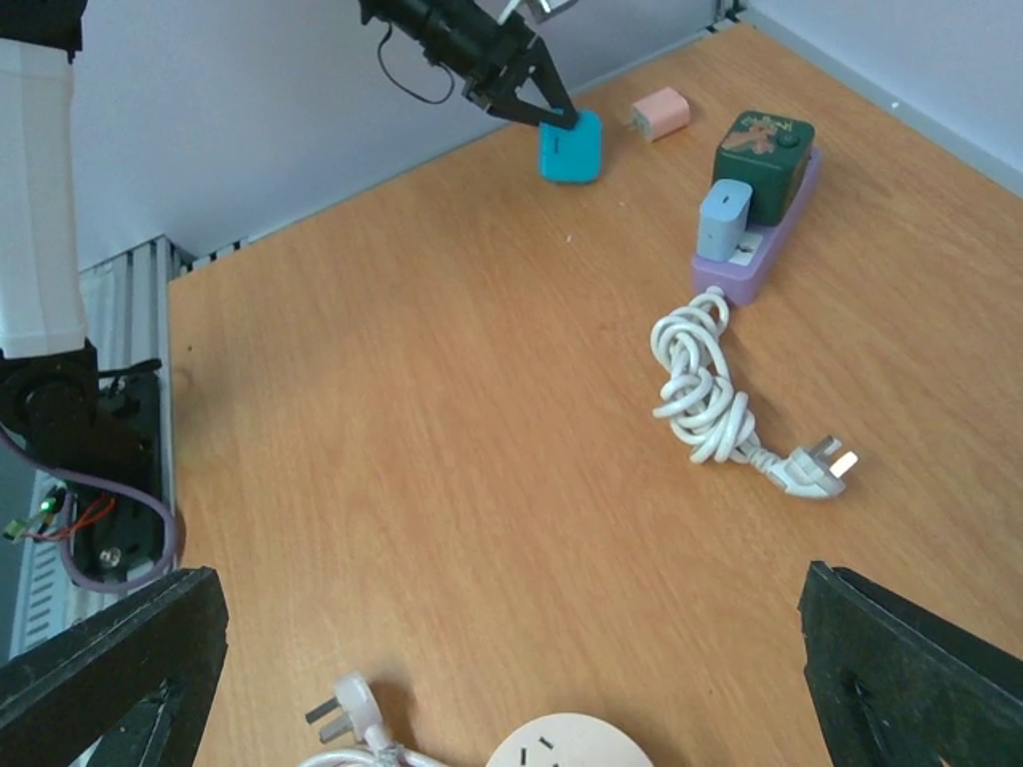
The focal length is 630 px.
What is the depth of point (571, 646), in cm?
37.4
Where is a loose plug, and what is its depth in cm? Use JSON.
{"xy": [817, 467], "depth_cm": 36.0}
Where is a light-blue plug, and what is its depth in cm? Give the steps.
Position in the image: (723, 216)
Edges: (715, 261), (730, 180)
Apparent size = sqrt((730 - 715)^2 + (261 - 180)^2) = 82 px
Real size ≈ 5.9 cm
Distance from the camera = focal length * real size / apparent size = 630 * 5.9 / 82 = 45.3 cm
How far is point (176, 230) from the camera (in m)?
0.736
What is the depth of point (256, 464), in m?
0.512
